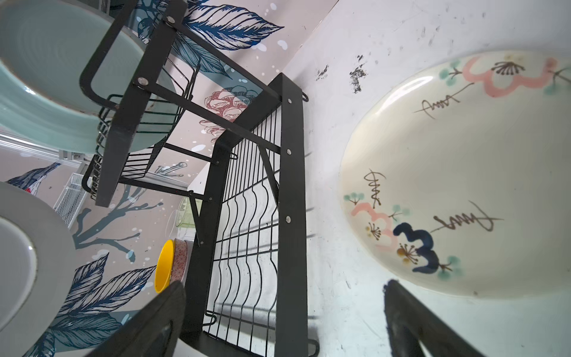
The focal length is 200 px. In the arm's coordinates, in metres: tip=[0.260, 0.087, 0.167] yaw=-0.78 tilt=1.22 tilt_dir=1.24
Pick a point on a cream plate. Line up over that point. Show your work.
Cream plate: at (463, 172)
Going straight down, the gripper lands at: (405, 295)
Error right in the picture ≈ 0.073 m
Error up in the picture ≈ 0.083 m
Picture right, in the arm's axes = (cos(yaw), sin(yaw)) = (cos(-0.78), sin(-0.78)) = (0.711, -0.703)
Picture up, in the arm's axes = (-sin(yaw), cos(yaw)) = (0.703, 0.711)
Move = error right × picture right + error up × picture up = 0.073 × (0.711, -0.703) + 0.083 × (0.703, 0.711) = (0.110, 0.008) m
Goal = tip + move = (0.260, 0.087) + (0.110, 0.008) = (0.370, 0.095) m
Distance to move = √(0.110² + 0.008²) = 0.110 m
Lined up before moving (within 0.02 m)? 0.110 ≥ 0.02, so no
